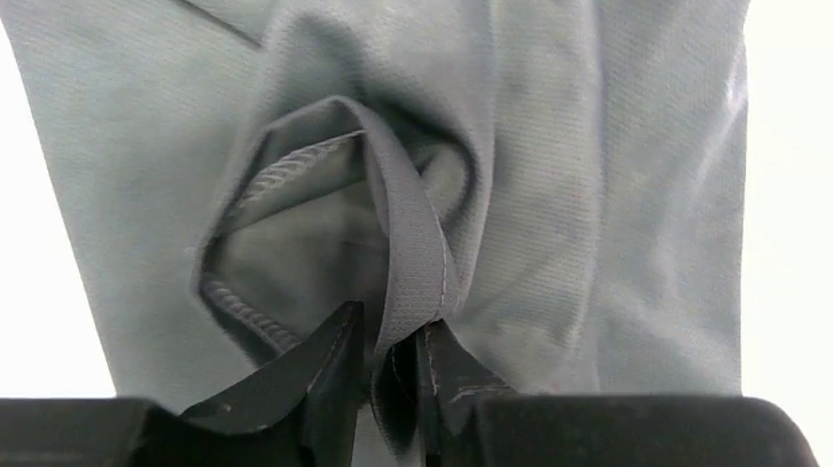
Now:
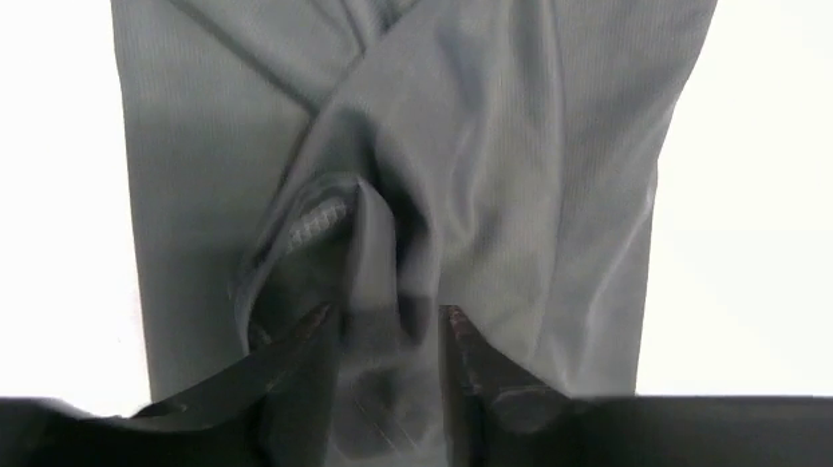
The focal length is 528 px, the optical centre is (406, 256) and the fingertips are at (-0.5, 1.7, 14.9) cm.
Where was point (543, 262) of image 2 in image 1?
[587, 187]
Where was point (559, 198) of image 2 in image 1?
[600, 95]
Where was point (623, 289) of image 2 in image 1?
[710, 214]
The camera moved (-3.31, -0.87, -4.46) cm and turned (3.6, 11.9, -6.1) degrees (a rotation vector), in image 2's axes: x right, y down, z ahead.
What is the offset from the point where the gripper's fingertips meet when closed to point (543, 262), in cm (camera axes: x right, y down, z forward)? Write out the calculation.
Match in image 1: (587, 187)
Lens distortion: small
Without the rotation = (587, 187) rotated by (-3.6, -11.9, 6.1) degrees = (475, 236)
Parallax in x = 475 - 543 = -68 px
Pixels from centre = 475 - 406 = 69 px
Depth = (focal length · move right - pixels from centre · move ahead) / parallax = (528 · (-3.31) - 69 · (-4.46)) / (-68) = (-1747.68 - (-307.74)) / (-68) = -1439.94 / (-68) = 21.2 cm
Right of the camera = (x - centre x) · depth / focal length = (543 - 406) · 21.2 / 528 = 5.5 cm
Down from the camera = (y - centre y) · depth / focal length = (262 - 256) · 21.2 / 528 = 0.2 cm
From the fingertips = (right, down, depth) - fingertips = (5.5, 0.2, 21.2) - (-0.5, 1.7, 14.9) = (6.0, -1.5, 6.3) cm
Between the fingers? no
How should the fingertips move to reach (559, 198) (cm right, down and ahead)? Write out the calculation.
Match in image 1: (600, 95)
Lens distortion: small
Without the rotation = (600, 95) rotated by (-3.6, -11.9, 6.1) degrees = (494, 153)
Parallax in x = 494 - 559 = -65 px
Pixels from centre = 494 - 406 = 88 px
Depth = (focal length · move right - pixels from centre · move ahead) / parallax = (528 · (-3.31) - 88 · (-4.46)) / (-65) = (-1747.68 - (-392.48)) / (-65) = -1355.2 / (-65) = 20.8 cm
Right of the camera = (x - centre x) · depth / focal length = (559 - 406) · 20.8 / 528 = 6.0 cm
Down from the camera = (y - centre y) · depth / focal length = (198 - 256) · 20.8 / 528 = -2.3 cm
From the fingertips = (right, down, depth) - fingertips = (6.0, -2.3, 20.8) - (-0.5, 1.7, 14.9) = (6.5, -4.0, 5.9) cm
Between the fingers? no
